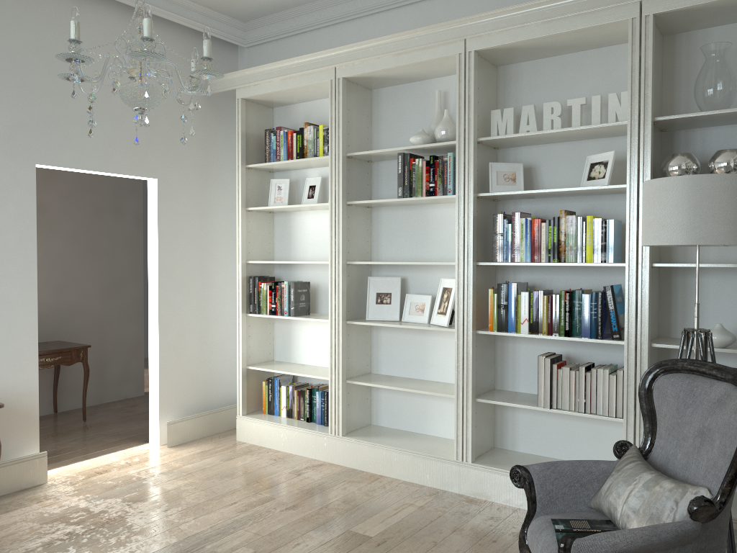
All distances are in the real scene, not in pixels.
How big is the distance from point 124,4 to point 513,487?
4116 millimetres

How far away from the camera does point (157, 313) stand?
4782 millimetres

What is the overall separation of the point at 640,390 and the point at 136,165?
365 cm

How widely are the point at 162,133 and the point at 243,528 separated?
9.59 ft

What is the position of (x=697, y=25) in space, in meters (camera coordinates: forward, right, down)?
(3.32, 1.71, -1.31)

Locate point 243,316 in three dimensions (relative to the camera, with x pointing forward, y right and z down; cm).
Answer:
(491, -96, 31)

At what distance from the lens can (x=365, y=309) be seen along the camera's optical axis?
15.1ft

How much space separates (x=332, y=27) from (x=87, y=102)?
1.84m

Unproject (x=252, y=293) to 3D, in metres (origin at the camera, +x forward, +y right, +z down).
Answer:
(4.93, -0.89, 0.13)

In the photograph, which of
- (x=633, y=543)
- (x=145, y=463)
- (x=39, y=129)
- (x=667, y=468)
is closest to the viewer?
(x=633, y=543)

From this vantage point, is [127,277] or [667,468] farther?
[127,277]

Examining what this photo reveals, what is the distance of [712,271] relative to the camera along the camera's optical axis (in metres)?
3.37

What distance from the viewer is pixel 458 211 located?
150 inches

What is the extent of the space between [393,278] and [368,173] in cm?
79

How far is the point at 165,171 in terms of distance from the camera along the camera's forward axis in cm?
481

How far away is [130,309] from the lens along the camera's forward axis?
6.43 metres

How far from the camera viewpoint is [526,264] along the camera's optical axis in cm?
362

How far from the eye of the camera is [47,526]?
336cm

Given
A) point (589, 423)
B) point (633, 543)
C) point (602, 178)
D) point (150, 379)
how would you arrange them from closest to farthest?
point (633, 543), point (602, 178), point (589, 423), point (150, 379)

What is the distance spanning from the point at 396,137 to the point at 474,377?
1.78m

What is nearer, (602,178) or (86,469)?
(602,178)

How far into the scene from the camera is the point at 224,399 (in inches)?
210

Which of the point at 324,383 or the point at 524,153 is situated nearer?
the point at 524,153
